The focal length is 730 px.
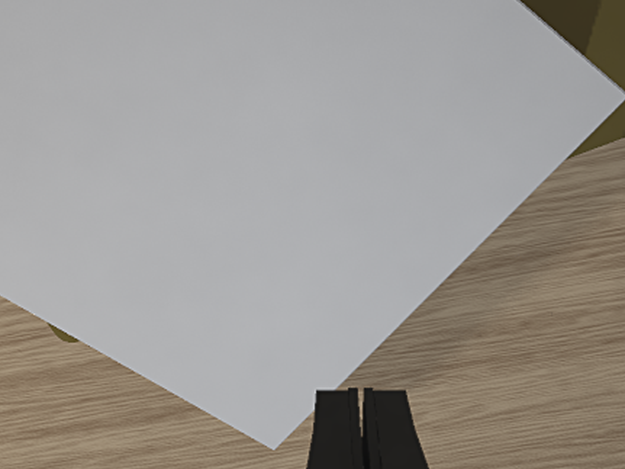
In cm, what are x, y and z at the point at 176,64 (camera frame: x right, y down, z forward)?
(-5.2, -6.5, 27.9)

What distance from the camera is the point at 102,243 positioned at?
0.32 metres

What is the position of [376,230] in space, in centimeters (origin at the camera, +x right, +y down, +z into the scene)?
(2.7, -0.2, 31.5)

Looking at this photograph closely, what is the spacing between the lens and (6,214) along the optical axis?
0.31m

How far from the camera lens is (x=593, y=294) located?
0.40 m

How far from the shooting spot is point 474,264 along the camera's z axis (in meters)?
0.39

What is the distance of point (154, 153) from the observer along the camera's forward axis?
0.973 ft

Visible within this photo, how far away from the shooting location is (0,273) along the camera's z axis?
0.32m

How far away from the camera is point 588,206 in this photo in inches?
14.61

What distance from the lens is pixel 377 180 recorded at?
304 millimetres
